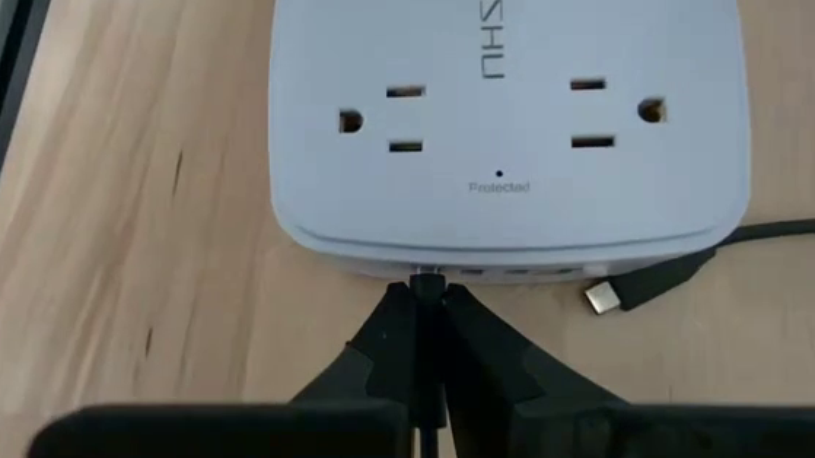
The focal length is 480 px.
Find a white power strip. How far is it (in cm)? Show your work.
Pixel: (511, 108)
Edge pixels: (270, 123), (748, 123)
Span in the image = 748 − 270 = 478 px
Physical span ≈ 8.9 cm
Depth = focal length × physical span ÷ span in the image = 480 × 8.9 ÷ 478 = 8.9 cm
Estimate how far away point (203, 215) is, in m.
0.150
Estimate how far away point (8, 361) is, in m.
0.144
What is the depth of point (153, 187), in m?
0.153
